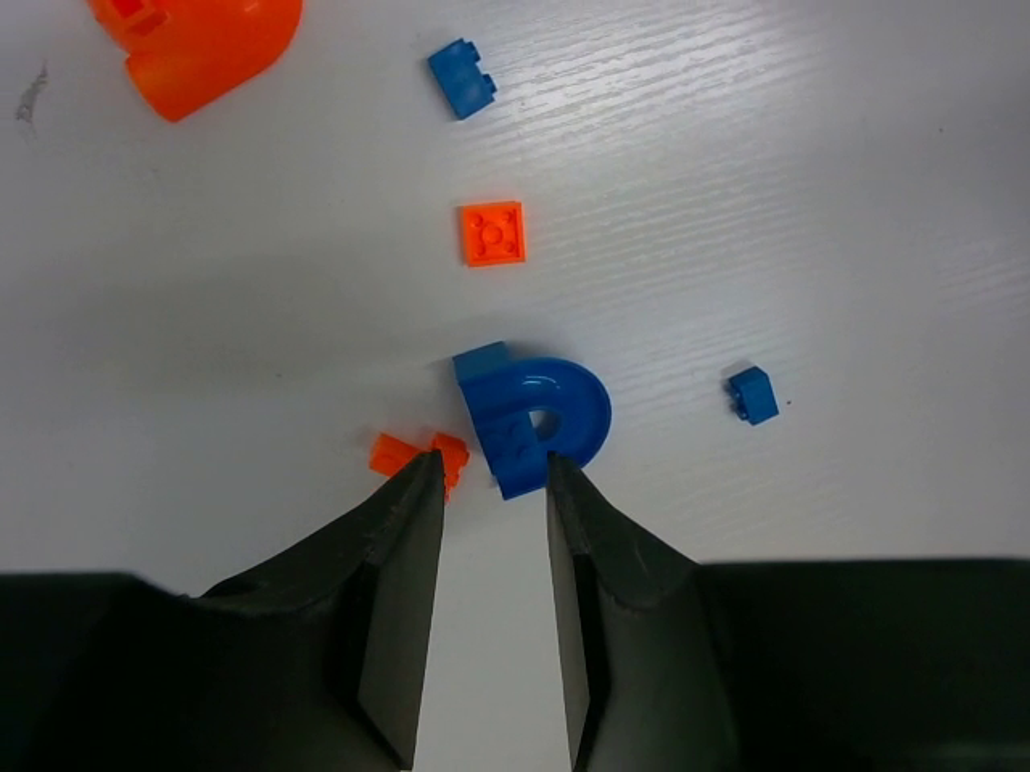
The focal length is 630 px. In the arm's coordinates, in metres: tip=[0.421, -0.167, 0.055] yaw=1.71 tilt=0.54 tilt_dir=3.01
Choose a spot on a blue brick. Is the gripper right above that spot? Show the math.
Blue brick: pixel (749, 386)
Spot straight below the gripper: (480, 418)
Gap right in the picture ≈ 0.087 m
Gap up in the picture ≈ -0.001 m
Picture right, in the arm's axes = (cos(yaw), sin(yaw)) = (cos(1.71), sin(1.71)) = (-0.139, 0.990)
Picture up, in the arm's axes = (-sin(yaw), cos(yaw)) = (-0.990, -0.139)
Move = gap right * picture right + gap up * picture up = 0.087 * (-0.139, 0.990) + (-0.001) * (-0.990, -0.139) = (-0.011, 0.086) m
Goal = tip + move = (0.421, -0.167) + (-0.011, 0.086) = (0.410, -0.081) m
Length of the move = sqrt((-0.011)^2 + 0.086^2) = 0.087 m
Lined up (within 0.02 m)? 0.087 >= 0.02, so no
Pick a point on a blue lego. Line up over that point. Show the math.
Blue lego: pixel (506, 390)
Spot straight below the gripper: (480, 418)
Gap right in the picture ≈ 0.008 m
Gap up in the picture ≈ 0.007 m
Picture right, in the arm's axes = (cos(yaw), sin(yaw)) = (cos(1.71), sin(1.71)) = (-0.139, 0.990)
Picture up, in the arm's axes = (-sin(yaw), cos(yaw)) = (-0.990, -0.139)
Move = gap right * picture right + gap up * picture up = 0.008 * (-0.139, 0.990) + 0.007 * (-0.990, -0.139) = (-0.008, 0.007) m
Goal = tip + move = (0.421, -0.167) + (-0.008, 0.007) = (0.413, -0.160) m
Length of the move = sqrt((-0.008)^2 + 0.007^2) = 0.011 m
Already lined up (within 0.02 m)? 0.011 < 0.02, so yes
